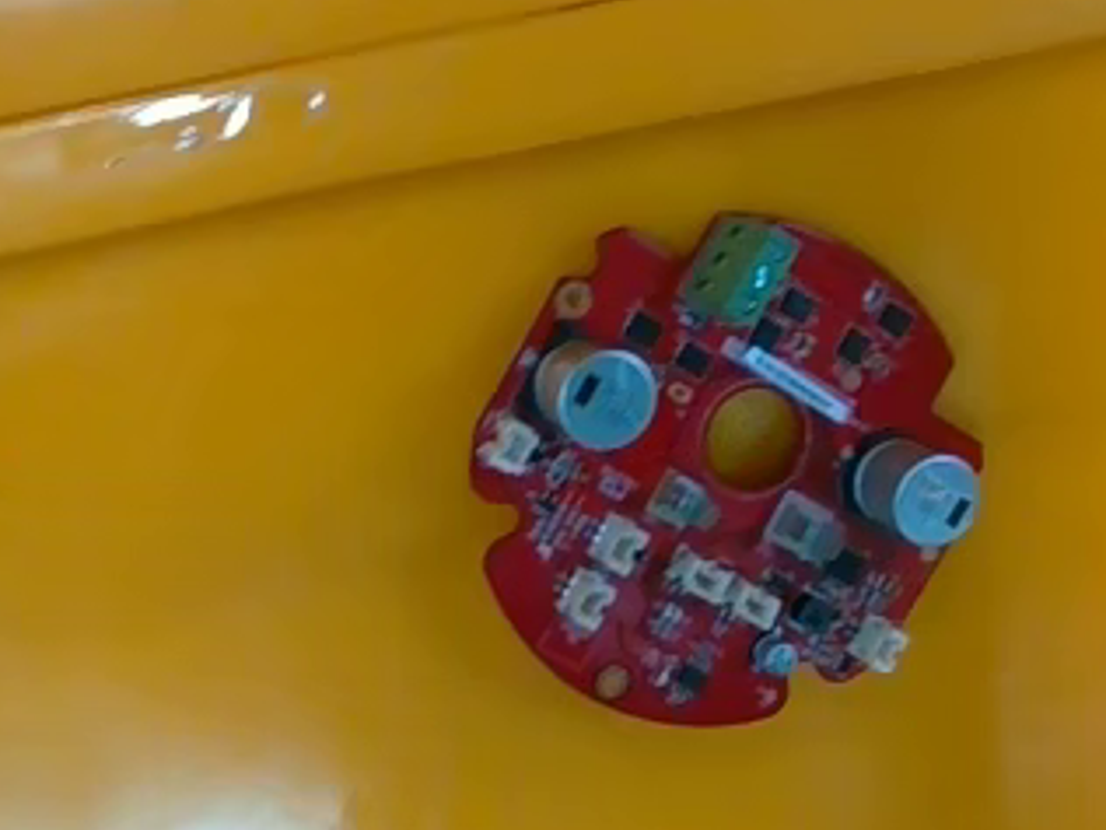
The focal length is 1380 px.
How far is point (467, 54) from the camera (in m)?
0.160
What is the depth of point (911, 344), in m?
0.243
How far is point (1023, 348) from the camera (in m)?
0.249
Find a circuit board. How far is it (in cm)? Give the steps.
Location: (726, 513)
Edges: (602, 705), (845, 244)
Span in pixels = √((845 - 602)² + (705 - 244)²) = 521 px
Actual span ≈ 9.1 cm
Distance = focal length × actual span / span in pixels = 1380 × 9.1 / 521 = 24.1 cm
